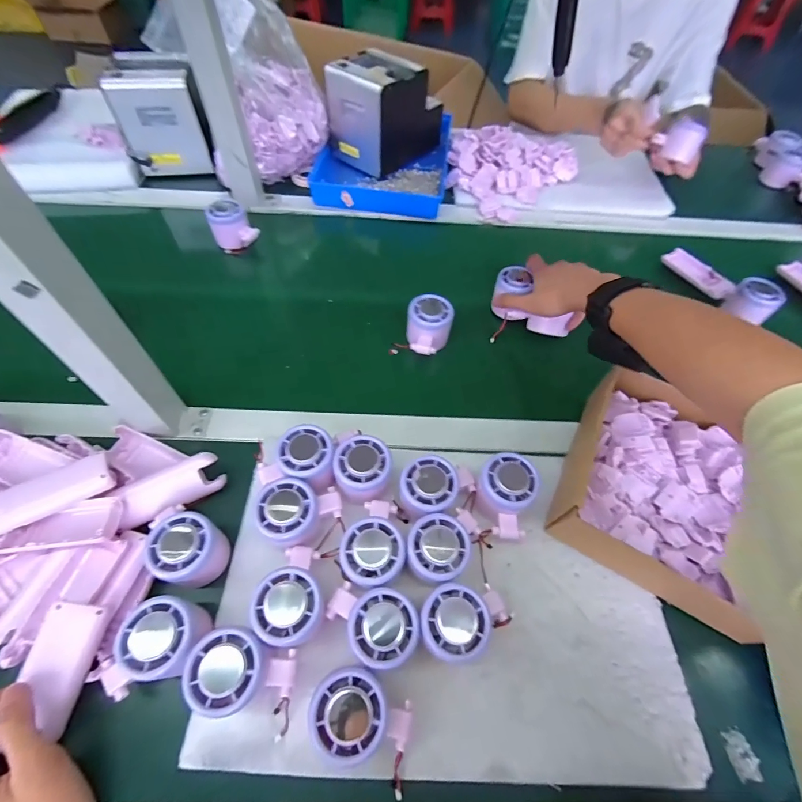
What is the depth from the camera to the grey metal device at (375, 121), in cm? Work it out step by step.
Edge pixels: (380, 49), (380, 178)
Physical size across the view ~ 22.9 cm
Apparent size = 178 - 49 = 129 px
Focal length ~ 400 px
Distance from the camera = focal length * physical size / apparent size = 400 * 22.9 / 129 = 71.0 cm
